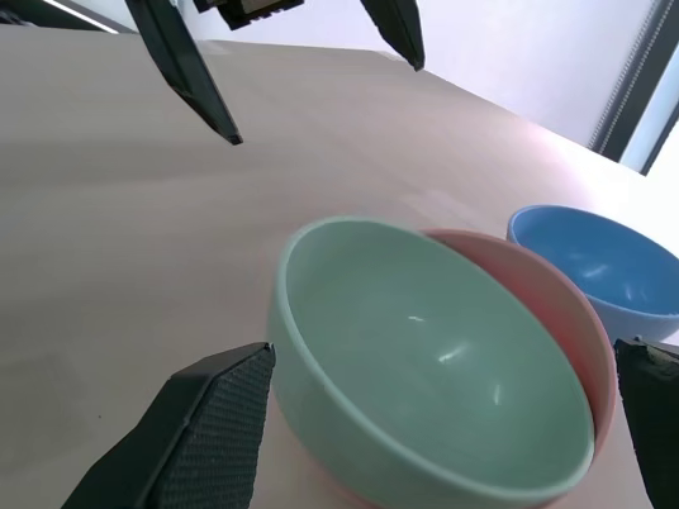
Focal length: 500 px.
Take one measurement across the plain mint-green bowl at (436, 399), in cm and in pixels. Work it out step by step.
Real size ≈ 12.0 cm
Edge pixels: (285, 248), (540, 503)
Size in pixels = √((540 - 285)² + (503 - 248)²) = 361 px
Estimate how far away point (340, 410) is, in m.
0.14
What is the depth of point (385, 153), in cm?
51.6
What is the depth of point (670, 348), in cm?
8.5
